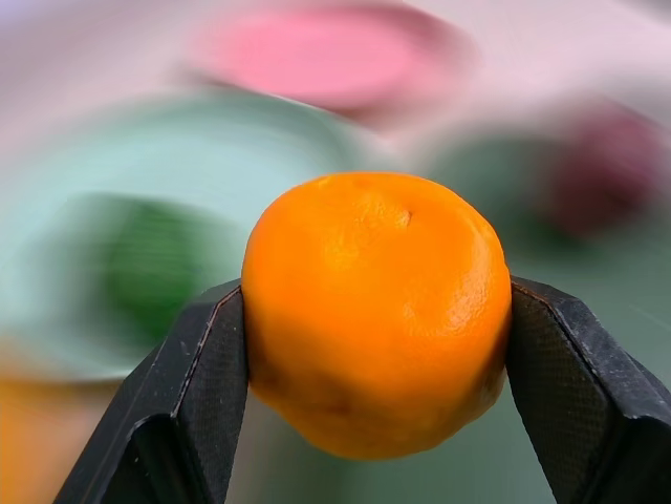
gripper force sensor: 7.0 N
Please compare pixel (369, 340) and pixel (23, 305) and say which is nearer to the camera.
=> Pixel (369, 340).
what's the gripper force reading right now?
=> 7.0 N
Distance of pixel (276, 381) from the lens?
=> 8.6cm.
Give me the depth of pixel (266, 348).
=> 8.4cm.
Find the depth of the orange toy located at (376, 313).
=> 7.7cm.
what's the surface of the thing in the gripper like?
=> shiny with a few small dents
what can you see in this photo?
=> a round orange fruit-like object between black gripper jaws, with a blurry pale green dish, a pink dish, a green thing, a maroon thing and something orange in the corner behind it.
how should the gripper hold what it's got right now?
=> gently but steadily, so it doesn't get squashed or slip
